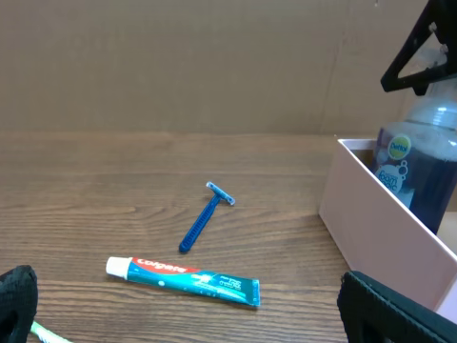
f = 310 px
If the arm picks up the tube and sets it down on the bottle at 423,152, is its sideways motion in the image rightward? yes
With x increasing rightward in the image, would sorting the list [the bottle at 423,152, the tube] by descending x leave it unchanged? yes
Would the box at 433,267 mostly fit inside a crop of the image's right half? yes
